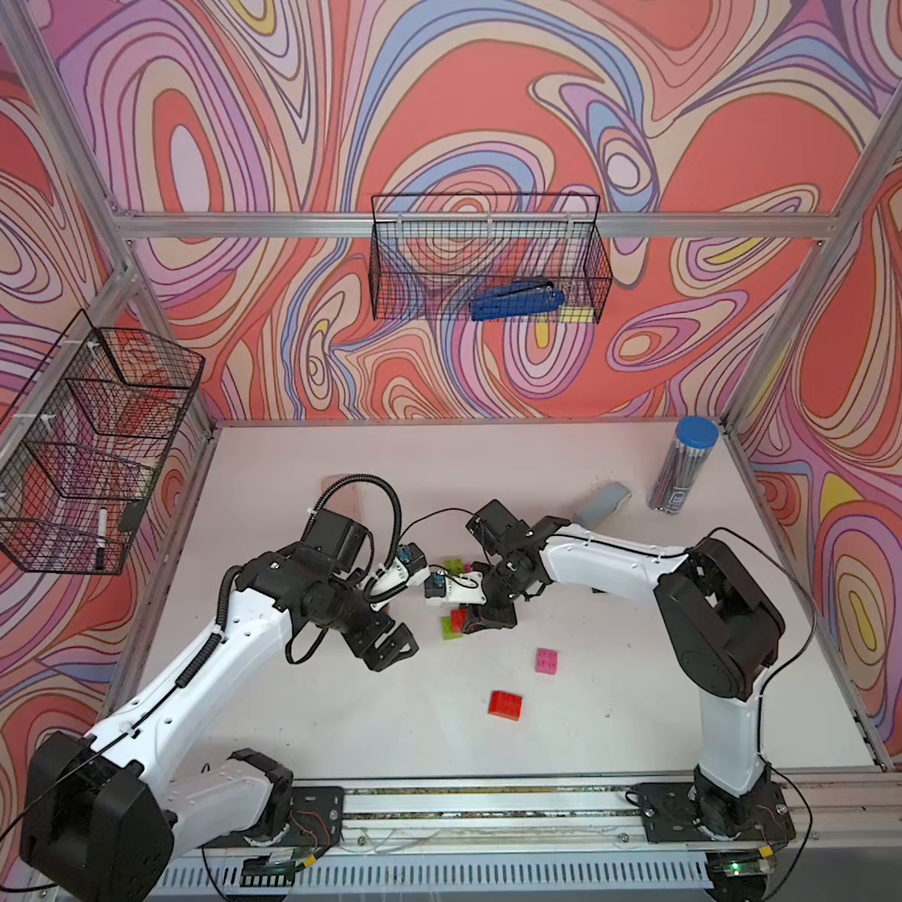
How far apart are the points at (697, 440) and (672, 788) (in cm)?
53.2
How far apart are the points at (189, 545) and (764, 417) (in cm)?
118.5
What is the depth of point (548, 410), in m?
1.246
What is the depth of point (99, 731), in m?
0.423
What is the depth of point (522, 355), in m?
1.143
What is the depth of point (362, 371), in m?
1.165
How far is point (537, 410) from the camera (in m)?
1.249
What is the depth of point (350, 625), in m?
0.671
